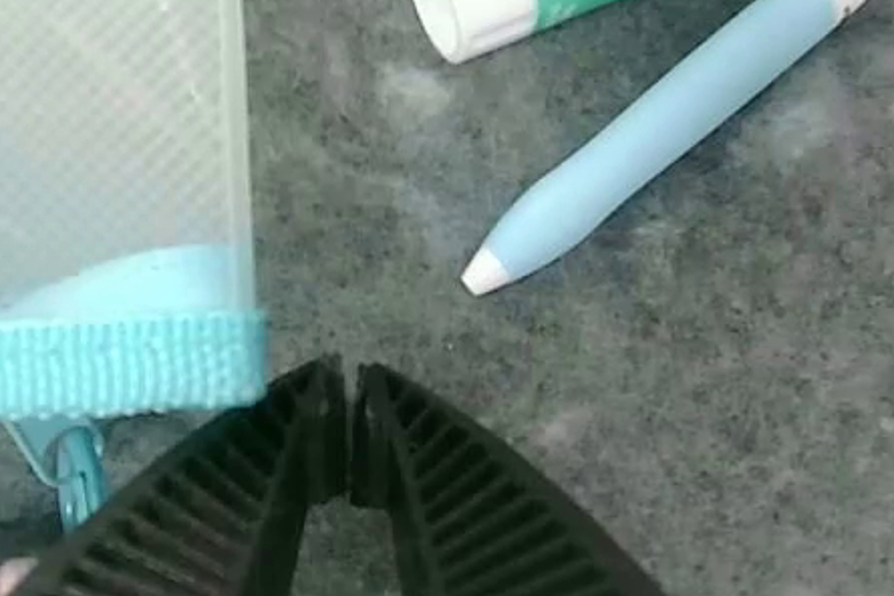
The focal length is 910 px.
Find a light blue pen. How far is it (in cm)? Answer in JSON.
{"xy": [806, 7], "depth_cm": 15.0}
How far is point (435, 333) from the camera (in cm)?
14.1
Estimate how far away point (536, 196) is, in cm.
13.9
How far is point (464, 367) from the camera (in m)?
0.14
